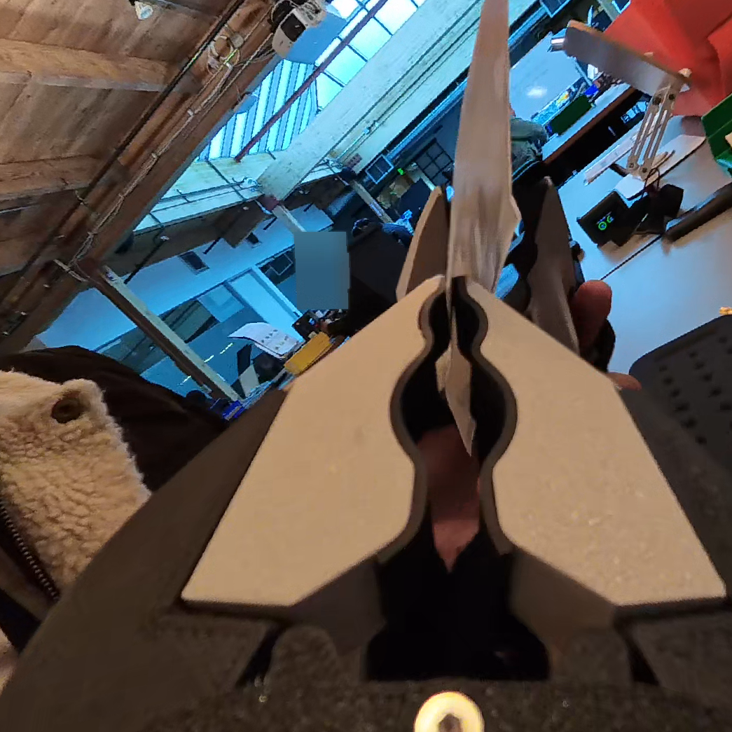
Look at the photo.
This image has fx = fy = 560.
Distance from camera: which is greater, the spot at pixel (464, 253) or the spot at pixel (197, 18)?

spot at pixel (197, 18)

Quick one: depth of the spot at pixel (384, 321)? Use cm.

11.4

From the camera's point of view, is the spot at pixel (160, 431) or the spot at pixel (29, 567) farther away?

spot at pixel (160, 431)

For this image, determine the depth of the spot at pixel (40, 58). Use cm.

407.3

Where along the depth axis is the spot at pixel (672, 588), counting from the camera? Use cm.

6.1

